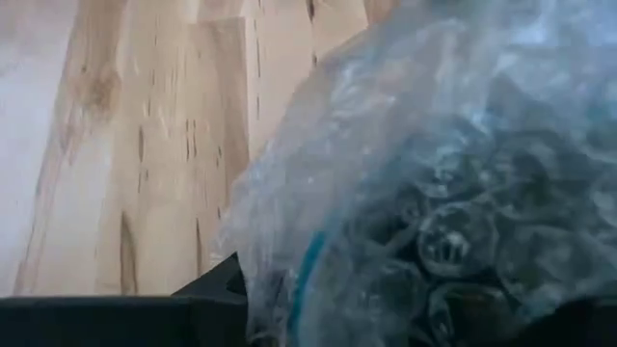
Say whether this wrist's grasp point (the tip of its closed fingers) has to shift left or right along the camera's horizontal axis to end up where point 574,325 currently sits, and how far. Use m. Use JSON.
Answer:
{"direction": "right", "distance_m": 0.021}

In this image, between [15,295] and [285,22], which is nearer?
[15,295]

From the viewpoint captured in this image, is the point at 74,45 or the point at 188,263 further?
the point at 74,45

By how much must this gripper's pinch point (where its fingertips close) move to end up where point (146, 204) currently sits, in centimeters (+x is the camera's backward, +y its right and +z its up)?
(-7.4, -10.8, 0.3)

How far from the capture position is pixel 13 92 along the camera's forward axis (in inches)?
8.64

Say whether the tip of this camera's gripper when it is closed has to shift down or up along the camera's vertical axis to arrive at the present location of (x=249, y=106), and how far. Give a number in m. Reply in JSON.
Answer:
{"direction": "up", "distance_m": 0.065}

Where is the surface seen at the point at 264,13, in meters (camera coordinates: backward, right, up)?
(-0.234, -0.035, 0.123)

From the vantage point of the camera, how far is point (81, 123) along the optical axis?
20.7cm

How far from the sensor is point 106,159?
7.71 inches

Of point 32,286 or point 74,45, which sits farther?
point 74,45

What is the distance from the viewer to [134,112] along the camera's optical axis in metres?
0.21

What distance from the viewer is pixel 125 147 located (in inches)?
7.80

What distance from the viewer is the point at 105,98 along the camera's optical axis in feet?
0.70

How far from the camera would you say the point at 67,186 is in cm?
19.0

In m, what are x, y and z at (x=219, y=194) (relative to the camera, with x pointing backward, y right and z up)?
(-0.183, -0.054, -0.010)

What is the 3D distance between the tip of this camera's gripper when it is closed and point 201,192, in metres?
0.11

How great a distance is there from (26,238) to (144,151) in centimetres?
8.1

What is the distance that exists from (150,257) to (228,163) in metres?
0.07

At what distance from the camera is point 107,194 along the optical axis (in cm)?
18.7

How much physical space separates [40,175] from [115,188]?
0.05m

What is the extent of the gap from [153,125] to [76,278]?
9.9cm

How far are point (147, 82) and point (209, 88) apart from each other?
0.150 feet

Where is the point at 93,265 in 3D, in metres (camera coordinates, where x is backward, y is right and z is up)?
(-0.172, -0.121, -0.049)

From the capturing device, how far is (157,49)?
227mm

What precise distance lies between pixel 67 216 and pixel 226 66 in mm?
136
